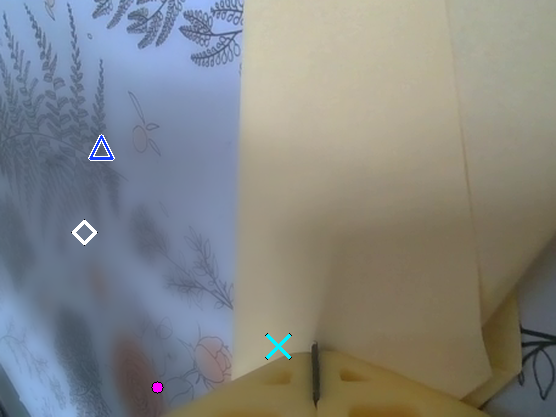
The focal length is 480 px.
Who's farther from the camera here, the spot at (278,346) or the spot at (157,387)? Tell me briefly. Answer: It would be the spot at (157,387).
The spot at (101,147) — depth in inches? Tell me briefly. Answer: Around 6.2 in.
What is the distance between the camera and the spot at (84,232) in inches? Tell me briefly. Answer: The camera is 7.1 in from the spot at (84,232).
